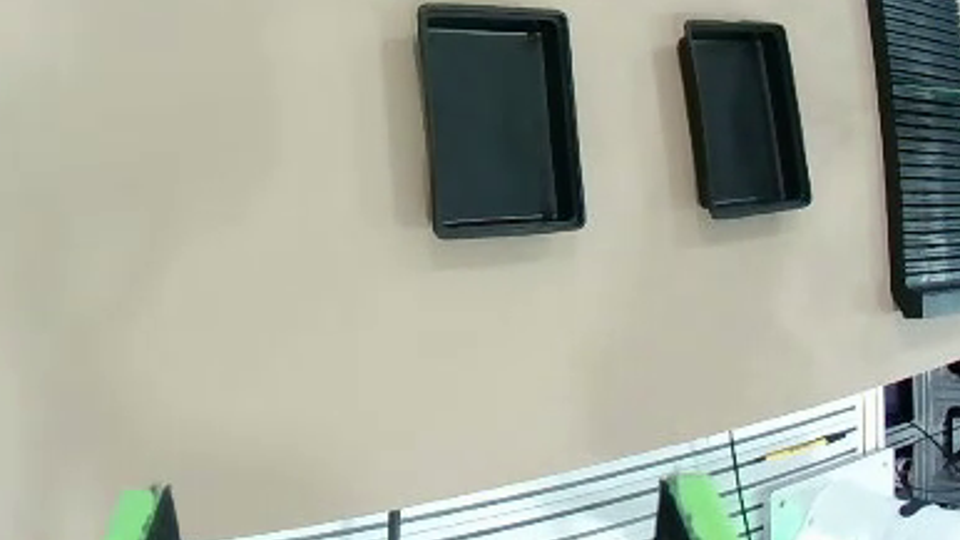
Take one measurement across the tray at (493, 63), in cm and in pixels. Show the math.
Real span ≈ 18.7 cm
Opposite edges: (491, 8), (509, 234)
Span in pixels = √((509 - 491)² + (234 - 8)²) = 227 px
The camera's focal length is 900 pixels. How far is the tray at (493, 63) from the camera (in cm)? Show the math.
Depth = focal length · real span / span in pixels = 900 · 18.7 / 227 = 74.1 cm
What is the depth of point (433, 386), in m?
0.714
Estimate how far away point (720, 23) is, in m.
0.824
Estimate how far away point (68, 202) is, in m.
0.613
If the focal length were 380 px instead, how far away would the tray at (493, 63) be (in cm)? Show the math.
Depth = focal length · real span / span in pixels = 380 · 18.7 / 227 = 31.3 cm
